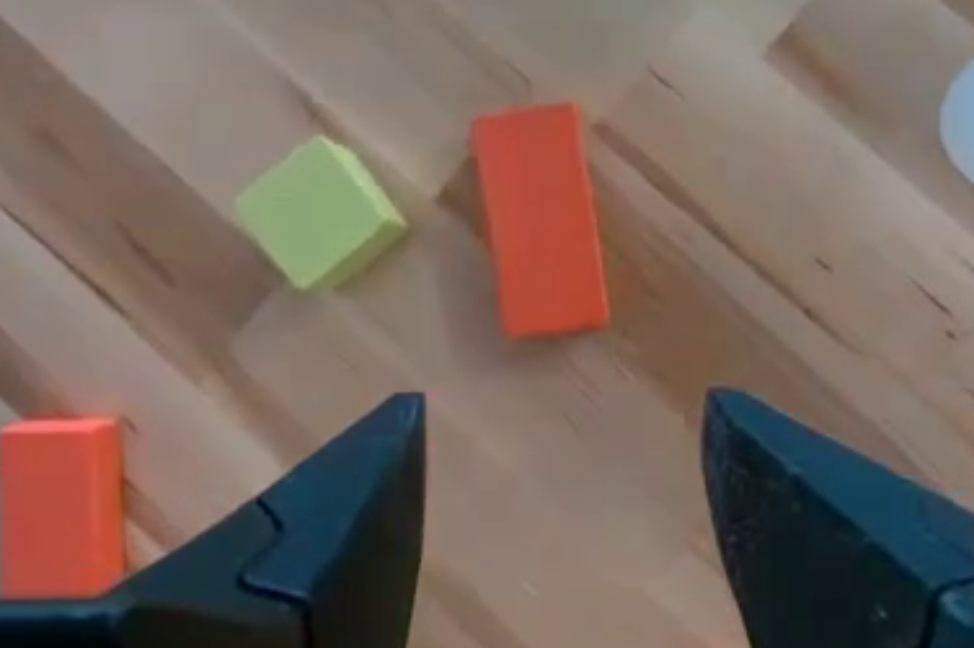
Query: To guard the orange block near 525,140 against a sideways collision with the light green block near 319,218, on which side of the orange block near 525,140 should a bumper go, left or right?
Result: left
Query: Sweeping your eyes across this photo in one direction, from which side, left or right, should you start so that the orange block near 525,140 is seen before the light green block near 319,218?
Result: right
